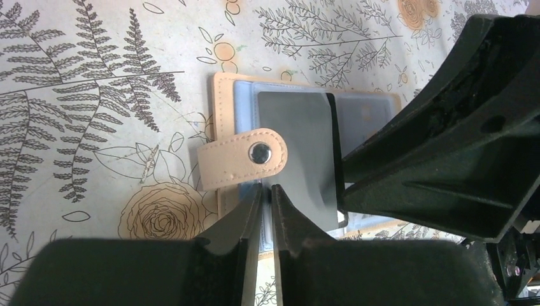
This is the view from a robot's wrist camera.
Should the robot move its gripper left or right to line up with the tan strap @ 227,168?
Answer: left
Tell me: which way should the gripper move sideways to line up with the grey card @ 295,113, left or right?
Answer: right
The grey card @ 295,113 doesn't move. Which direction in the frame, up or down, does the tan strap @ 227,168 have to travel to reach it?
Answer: up
